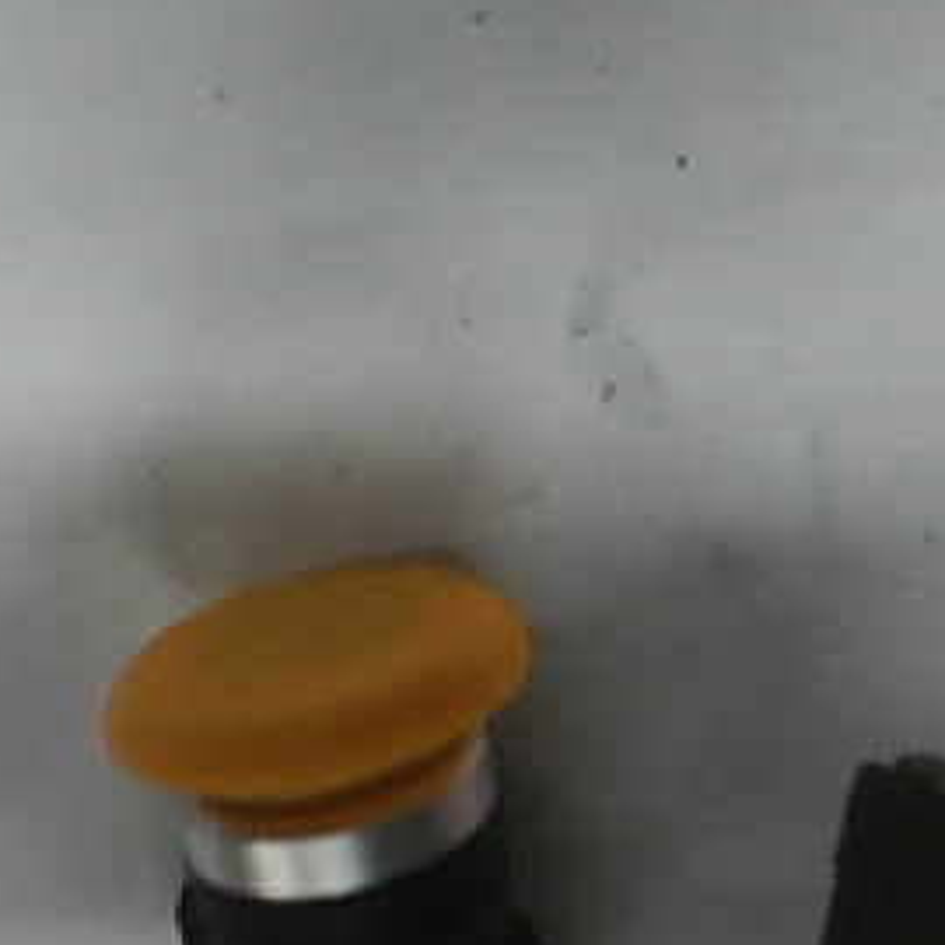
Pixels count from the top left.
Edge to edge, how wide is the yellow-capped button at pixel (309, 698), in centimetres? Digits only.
3.8

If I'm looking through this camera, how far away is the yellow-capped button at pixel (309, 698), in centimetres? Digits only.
14.3

